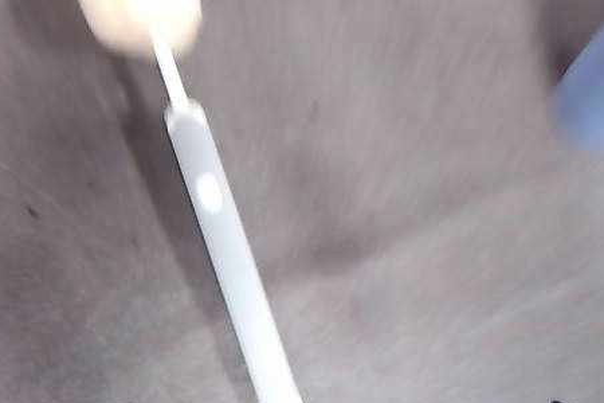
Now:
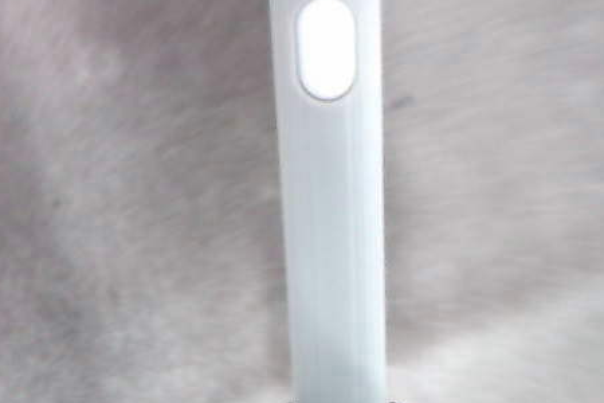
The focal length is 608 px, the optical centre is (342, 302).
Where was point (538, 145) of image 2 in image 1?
[407, 135]
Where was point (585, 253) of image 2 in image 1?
[446, 201]
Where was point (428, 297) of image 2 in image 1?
[348, 235]
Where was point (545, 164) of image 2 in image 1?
[413, 146]
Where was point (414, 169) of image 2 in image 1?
[329, 153]
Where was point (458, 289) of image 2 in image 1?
[367, 229]
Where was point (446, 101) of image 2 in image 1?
[345, 110]
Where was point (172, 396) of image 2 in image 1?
[181, 311]
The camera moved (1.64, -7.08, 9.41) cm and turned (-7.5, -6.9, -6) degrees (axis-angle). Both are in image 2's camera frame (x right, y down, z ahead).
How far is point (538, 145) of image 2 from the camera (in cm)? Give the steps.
In image 1: (407, 135)
Lens distortion: small
Corrected for the turn = (407, 135) rotated by (7.5, 6.9, 6) degrees = (510, 53)
Parallax in y = 53 - 145 = -92 px
Pixels from centre = 53 - 302 = -249 px
Depth = (focal length · move down - pixels from centre · move ahead) / parallax = (608 · (-7.08) - (-249) · 9.41) / (-92) = (-4304.64 - (-2343.09)) / (-92) = -1961.55 / (-92) = 21.3 cm
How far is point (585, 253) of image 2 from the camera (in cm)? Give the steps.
In image 1: (446, 201)
Lens distortion: small
Corrected for the turn = (446, 201) rotated by (7.5, 6.9, 6) degrees = (543, 129)
Parallax in y = 129 - 253 = -124 px
Pixels from centre = 129 - 302 = -173 px
Depth = (focal length · move down - pixels from centre · move ahead) / parallax = (608 · (-7.08) - (-173) · 9.41) / (-124) = (-4304.64 - (-1627.93)) / (-124) = -2676.71 / (-124) = 21.6 cm
